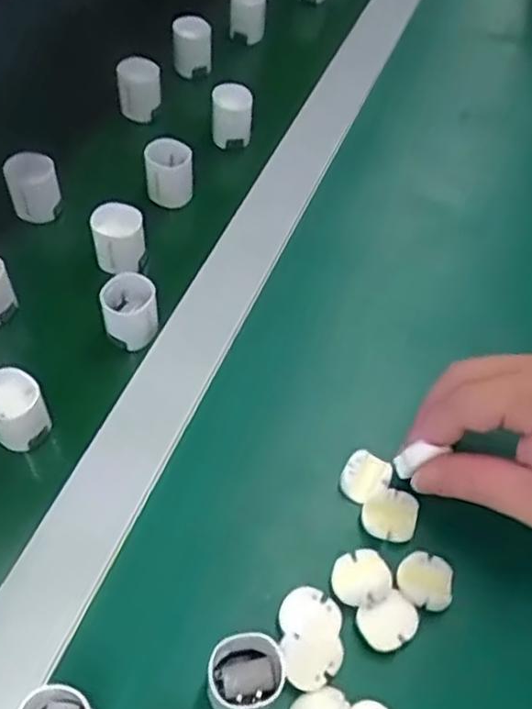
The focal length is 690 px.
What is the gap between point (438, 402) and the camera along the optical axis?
0.33 meters

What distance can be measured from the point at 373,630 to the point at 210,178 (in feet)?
1.21

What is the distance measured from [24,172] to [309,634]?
1.066ft

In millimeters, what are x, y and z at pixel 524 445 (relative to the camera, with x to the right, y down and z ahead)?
(115, 40, 306)

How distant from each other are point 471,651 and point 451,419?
11.1 centimetres

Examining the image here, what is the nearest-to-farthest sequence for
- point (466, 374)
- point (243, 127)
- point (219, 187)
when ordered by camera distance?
point (466, 374) → point (243, 127) → point (219, 187)

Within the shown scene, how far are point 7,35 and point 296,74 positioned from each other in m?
0.36

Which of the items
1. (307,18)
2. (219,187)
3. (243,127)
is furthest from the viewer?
(307,18)

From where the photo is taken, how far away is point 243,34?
0.59 metres

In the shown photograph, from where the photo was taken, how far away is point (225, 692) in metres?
0.29

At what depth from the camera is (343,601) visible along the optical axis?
0.32 meters

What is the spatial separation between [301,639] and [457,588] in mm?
82

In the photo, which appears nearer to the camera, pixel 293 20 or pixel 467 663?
pixel 467 663

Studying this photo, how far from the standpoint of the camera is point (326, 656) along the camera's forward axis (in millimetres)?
304

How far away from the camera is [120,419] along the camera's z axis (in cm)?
56.5

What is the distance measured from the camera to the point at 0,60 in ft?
2.63

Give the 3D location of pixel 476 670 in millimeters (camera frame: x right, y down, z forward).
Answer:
(98, 148, 319)

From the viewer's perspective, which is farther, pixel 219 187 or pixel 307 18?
pixel 307 18

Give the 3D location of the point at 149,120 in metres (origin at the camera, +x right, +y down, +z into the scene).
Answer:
(-0.089, -0.177, 0.529)

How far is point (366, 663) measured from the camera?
12.17 inches

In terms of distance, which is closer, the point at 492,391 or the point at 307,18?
the point at 492,391

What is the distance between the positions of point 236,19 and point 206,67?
0.07 metres

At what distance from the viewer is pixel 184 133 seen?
53.7 cm
